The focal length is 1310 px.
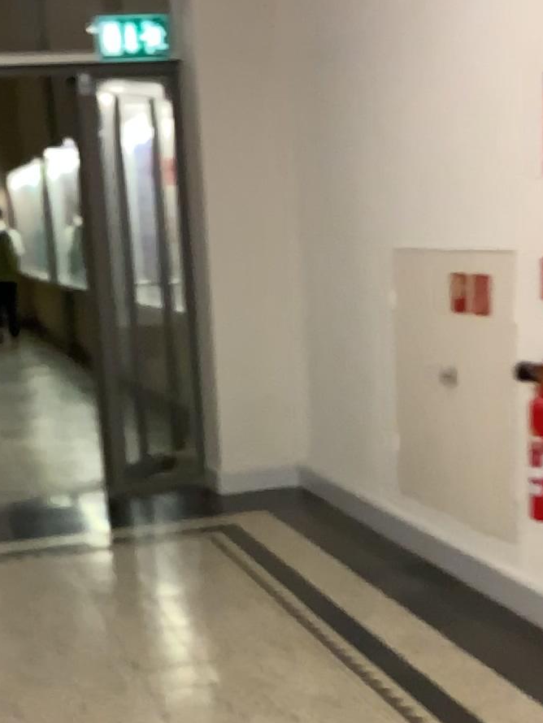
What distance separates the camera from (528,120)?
165 inches

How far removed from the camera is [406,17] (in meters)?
4.95

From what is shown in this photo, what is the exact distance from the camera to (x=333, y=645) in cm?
427

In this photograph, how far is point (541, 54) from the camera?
406 centimetres

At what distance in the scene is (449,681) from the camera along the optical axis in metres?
3.86

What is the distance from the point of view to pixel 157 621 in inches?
183
